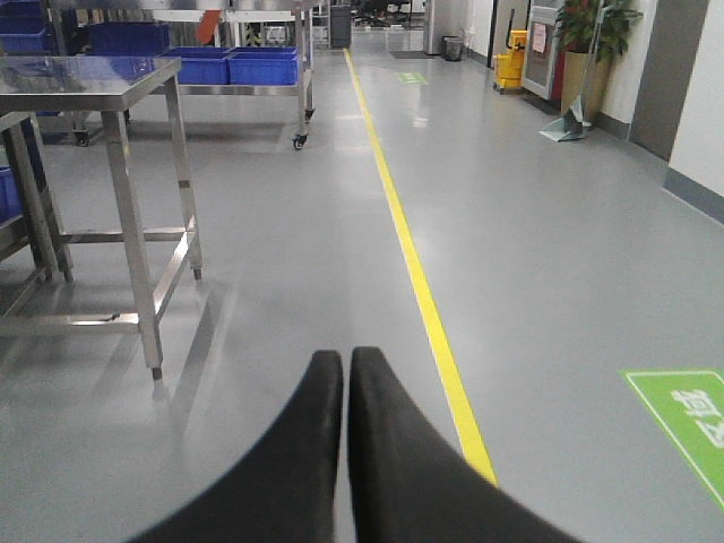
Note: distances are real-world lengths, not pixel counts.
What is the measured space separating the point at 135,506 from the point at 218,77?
2818 millimetres

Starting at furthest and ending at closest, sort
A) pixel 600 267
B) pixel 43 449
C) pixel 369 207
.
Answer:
1. pixel 369 207
2. pixel 600 267
3. pixel 43 449

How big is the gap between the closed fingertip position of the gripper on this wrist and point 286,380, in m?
1.479

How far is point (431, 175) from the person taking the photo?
10.249ft

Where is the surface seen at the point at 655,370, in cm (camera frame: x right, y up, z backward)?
(86.8, -35.1, -160.3)

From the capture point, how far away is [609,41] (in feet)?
12.313

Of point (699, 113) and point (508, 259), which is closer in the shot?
point (508, 259)

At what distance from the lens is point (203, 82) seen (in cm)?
349.3

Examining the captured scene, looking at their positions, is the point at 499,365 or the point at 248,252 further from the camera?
the point at 248,252

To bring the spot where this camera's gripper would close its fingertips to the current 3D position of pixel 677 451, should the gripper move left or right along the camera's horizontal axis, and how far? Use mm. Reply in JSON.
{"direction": "right", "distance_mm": 773}

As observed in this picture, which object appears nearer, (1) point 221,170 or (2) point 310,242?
(2) point 310,242

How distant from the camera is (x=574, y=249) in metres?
2.309

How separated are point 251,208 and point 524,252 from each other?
4.116 ft

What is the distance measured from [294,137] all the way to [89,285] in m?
1.880

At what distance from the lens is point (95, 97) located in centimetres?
110.3

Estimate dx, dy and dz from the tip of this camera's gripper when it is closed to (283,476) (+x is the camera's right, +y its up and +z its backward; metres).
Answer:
(-0.009, 0.001, 0.049)

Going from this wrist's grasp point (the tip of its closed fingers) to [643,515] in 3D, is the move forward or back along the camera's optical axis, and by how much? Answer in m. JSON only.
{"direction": "forward", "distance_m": 1.052}

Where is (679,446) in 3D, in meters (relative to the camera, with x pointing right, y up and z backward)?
(0.787, -0.476, -1.348)

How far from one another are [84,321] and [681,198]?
275.8 centimetres

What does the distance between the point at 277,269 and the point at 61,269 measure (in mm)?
760

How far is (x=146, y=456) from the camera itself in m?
1.307

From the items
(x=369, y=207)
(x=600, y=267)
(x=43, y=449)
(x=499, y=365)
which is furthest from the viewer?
(x=369, y=207)

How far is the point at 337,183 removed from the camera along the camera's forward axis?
9.821 ft

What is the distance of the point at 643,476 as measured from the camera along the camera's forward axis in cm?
126.4

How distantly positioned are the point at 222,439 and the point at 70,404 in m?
0.435

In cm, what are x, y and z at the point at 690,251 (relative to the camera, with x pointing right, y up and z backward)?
(138.7, -2.0, -229.9)

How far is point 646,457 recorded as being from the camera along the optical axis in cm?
131.3
